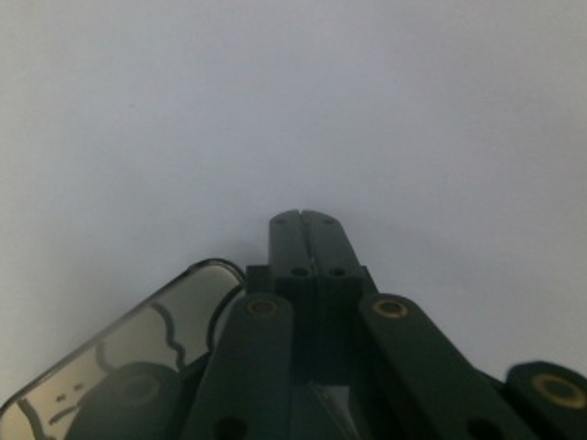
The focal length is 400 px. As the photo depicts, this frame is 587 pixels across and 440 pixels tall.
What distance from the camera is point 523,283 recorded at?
108 mm

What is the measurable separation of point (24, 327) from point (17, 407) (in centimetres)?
2.2

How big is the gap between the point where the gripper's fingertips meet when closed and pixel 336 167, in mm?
24

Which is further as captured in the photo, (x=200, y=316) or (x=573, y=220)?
(x=573, y=220)

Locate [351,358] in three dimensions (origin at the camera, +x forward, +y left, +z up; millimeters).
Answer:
(75, -11, -26)

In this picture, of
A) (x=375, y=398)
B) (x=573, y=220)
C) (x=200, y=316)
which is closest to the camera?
(x=375, y=398)

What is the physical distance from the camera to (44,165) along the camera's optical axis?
11.8 cm

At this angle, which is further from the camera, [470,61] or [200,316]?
[470,61]

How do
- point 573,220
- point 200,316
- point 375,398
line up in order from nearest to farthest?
1. point 375,398
2. point 200,316
3. point 573,220

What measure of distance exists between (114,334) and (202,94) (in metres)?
0.073

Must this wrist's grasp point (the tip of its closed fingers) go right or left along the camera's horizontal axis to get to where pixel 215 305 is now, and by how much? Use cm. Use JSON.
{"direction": "left", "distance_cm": 1.9}

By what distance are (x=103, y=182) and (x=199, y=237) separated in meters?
0.035

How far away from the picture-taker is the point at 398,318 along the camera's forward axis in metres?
0.069

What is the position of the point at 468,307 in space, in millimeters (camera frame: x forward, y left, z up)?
(107, -46, -23)

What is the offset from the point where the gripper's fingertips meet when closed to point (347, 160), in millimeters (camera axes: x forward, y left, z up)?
(2, -14, 23)

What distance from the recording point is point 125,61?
12.2 cm

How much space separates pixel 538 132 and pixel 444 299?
0.053 m

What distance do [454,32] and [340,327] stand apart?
9.5 centimetres

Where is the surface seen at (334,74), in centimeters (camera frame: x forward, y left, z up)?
(11.9, -1.2, 4.3)

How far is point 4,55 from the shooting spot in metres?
0.124

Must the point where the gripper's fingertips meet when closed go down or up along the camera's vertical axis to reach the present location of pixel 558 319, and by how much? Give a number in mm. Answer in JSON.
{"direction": "down", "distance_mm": 19}

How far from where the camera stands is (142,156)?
117 mm

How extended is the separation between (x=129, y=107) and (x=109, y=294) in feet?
0.187

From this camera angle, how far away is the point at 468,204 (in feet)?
0.365

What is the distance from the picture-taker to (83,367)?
3.74 inches

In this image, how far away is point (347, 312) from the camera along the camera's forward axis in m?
0.076
